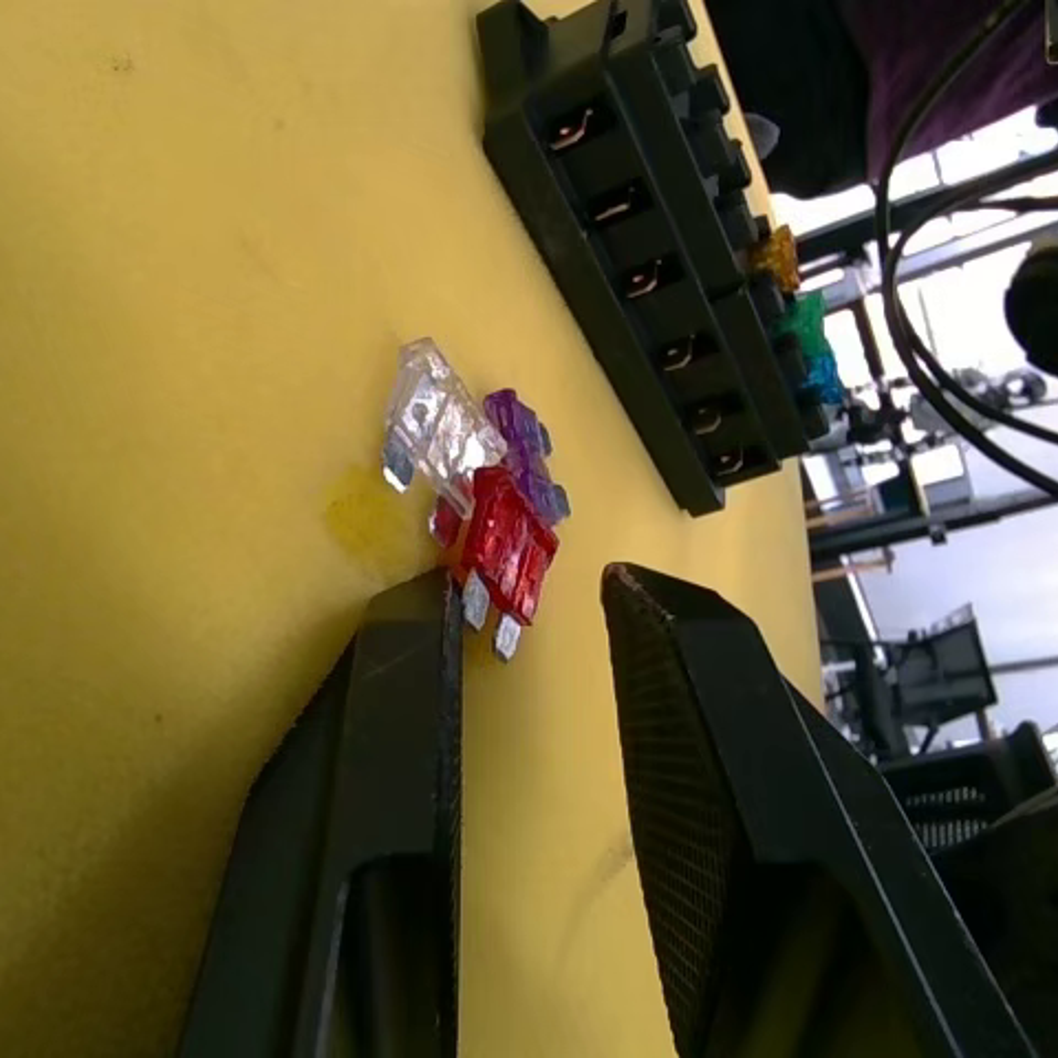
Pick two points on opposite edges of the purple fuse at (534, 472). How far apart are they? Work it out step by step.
True span ~ 2.0 cm
Opposite edges: (505, 390), (552, 523)
Apparent span = sqrt((552 - 505)**2 + (523 - 390)**2) = 141 px
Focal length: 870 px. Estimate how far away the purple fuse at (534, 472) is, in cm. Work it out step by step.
Depth = focal length * true span / apparent span = 870 * 2.0 / 141 = 12.3 cm
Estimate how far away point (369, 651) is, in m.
0.077
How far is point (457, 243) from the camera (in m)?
0.123
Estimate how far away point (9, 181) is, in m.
0.061
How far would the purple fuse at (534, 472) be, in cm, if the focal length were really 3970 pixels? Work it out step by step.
Depth = focal length * true span / apparent span = 3970 * 2.0 / 141 = 56.3 cm
